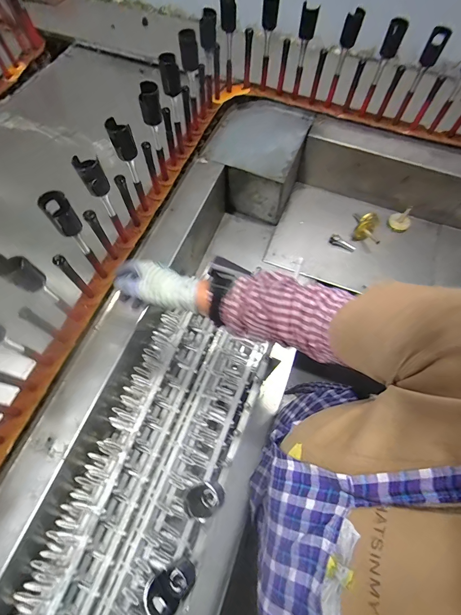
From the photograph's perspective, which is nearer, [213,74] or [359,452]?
[359,452]

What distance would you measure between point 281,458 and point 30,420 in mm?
490

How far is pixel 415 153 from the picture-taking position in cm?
91.8

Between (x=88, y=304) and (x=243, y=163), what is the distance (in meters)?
0.545

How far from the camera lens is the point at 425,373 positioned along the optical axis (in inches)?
9.33

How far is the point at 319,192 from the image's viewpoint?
1027mm

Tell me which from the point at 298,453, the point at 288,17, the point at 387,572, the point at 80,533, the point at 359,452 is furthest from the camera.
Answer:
the point at 288,17

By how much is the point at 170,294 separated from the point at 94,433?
406mm

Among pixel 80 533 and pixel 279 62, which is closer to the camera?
pixel 80 533

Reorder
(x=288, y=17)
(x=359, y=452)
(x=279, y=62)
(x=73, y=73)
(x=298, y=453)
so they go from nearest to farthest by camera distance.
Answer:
(x=359, y=452) → (x=298, y=453) → (x=288, y=17) → (x=279, y=62) → (x=73, y=73)

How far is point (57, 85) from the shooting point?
42.30 inches

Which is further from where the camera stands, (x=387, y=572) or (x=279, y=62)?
(x=279, y=62)

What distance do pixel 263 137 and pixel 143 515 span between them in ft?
3.157

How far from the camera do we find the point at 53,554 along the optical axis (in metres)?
0.540

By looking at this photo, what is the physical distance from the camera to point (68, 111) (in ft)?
3.711

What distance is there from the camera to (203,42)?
730 mm

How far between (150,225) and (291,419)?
0.552 metres

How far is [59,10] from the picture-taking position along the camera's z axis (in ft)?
3.829

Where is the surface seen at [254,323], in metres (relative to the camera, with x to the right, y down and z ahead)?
(0.034, 0.023, 0.442)

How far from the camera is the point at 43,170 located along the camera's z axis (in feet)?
2.992

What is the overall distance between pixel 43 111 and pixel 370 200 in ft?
3.994

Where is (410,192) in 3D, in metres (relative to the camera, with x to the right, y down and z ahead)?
(0.568, -0.365, 0.970)

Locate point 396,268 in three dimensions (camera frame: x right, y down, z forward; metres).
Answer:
(0.576, -0.135, 1.065)
